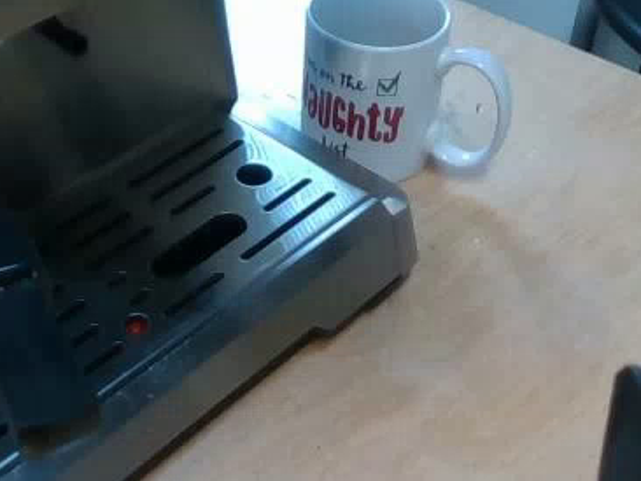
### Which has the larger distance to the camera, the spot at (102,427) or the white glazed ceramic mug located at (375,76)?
I think the white glazed ceramic mug located at (375,76).

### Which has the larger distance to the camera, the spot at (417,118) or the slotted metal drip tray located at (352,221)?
I think the spot at (417,118).

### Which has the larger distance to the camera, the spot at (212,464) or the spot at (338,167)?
I think the spot at (338,167).

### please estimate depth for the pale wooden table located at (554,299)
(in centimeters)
It's 55.5 centimetres away.

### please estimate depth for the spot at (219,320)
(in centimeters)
About 45.9 centimetres from the camera.

